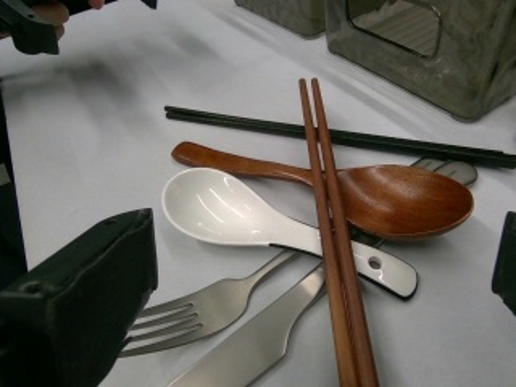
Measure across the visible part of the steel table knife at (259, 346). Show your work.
Actual span ≈ 2.0 cm
Edges: (243, 325), (274, 365)
Apparent span = √((274 - 243)² + (365 - 325)²) = 51 px
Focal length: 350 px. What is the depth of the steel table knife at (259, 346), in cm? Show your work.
Distance = focal length · actual span / apparent span = 350 · 2.0 / 51 = 13.7 cm
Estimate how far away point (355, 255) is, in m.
0.158
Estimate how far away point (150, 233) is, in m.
0.085
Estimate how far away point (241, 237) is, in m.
0.175
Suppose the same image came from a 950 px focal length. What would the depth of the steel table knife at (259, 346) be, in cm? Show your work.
Distance = focal length · actual span / apparent span = 950 · 2.0 / 51 = 37.3 cm
